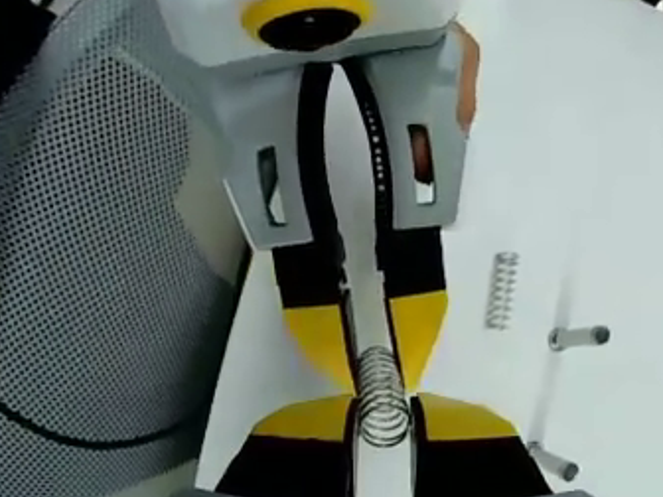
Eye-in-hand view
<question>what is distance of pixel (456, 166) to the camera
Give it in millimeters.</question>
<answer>128 mm.</answer>
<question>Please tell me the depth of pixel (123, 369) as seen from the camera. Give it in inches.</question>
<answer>8.5 in.</answer>
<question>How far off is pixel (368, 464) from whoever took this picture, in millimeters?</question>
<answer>241 mm.</answer>
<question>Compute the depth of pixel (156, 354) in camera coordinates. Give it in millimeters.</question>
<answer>242 mm.</answer>
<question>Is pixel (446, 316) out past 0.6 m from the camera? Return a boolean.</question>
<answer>False</answer>
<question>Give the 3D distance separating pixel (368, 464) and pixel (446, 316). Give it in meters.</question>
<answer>0.110 m.</answer>
